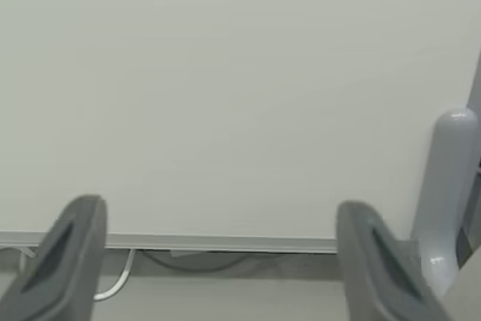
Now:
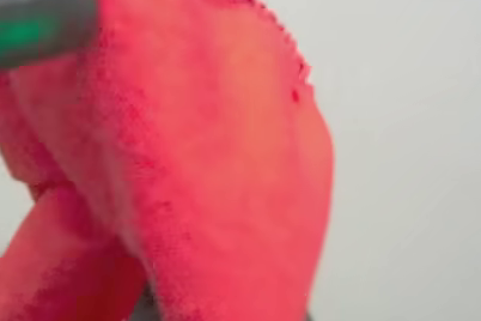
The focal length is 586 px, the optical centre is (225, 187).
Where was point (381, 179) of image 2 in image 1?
[91, 1]
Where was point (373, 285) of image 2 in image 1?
[123, 127]
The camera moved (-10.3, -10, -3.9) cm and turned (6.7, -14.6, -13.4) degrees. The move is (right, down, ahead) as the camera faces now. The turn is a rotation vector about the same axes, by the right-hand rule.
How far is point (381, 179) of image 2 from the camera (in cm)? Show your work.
Match in image 1: (91, 1)
Lens distortion: small
Corrected for the turn = (91, 1) rotated by (-6.7, 14.6, 13.4) degrees = (280, 69)
Disparity in y = 69 - 179 = -110 px
Pixels from centre = 69 - 187 = -118 px
Depth = (focal length * move down - pixels from centre * move ahead) / disparity = (586 * (-10) - (-118) * (-3.9)) / (-110) = (-5860 - 460.2) / (-110) = -6320.2 / (-110) = 57.5 cm
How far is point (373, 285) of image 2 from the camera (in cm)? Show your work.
Match in image 1: (123, 127)
Lens distortion: small
Corrected for the turn = (123, 127) rotated by (-6.7, 14.6, 13.4) degrees = (281, 191)
Disparity in y = 191 - 285 = -94 px
Pixels from centre = 191 - 187 = 4 px
Depth = (focal length * move down - pixels from centre * move ahead) / disparity = (586 * (-10) - 4 * (-3.9)) / (-94) = (-5860 - (-15.6)) / (-94) = -5844.4 / (-94) = 62.2 cm
